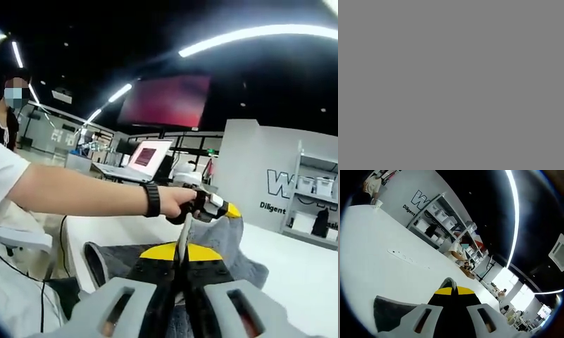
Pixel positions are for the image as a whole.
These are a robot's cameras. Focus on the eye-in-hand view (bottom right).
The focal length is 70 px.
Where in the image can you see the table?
(382,268)

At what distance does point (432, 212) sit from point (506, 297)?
6.484m

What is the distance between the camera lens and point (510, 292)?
363.2cm

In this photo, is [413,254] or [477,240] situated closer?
[413,254]

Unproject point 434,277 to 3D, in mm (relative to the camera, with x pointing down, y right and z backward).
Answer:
(128, -101, -376)

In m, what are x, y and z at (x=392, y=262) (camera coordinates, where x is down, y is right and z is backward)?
(0.032, -0.221, -0.199)

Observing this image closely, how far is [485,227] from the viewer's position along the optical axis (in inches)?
120.30

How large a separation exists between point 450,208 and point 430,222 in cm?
86.9

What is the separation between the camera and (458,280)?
2.167ft

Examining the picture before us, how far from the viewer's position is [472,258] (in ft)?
12.333

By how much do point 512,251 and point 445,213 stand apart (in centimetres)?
289.9

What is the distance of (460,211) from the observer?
268.2 centimetres

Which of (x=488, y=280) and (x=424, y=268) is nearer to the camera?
(x=424, y=268)

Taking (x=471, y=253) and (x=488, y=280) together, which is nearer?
(x=471, y=253)

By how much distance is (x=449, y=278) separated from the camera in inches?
4.85

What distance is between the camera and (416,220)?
1867 millimetres

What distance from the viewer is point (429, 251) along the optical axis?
72.4 cm

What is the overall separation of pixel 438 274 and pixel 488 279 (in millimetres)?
5534
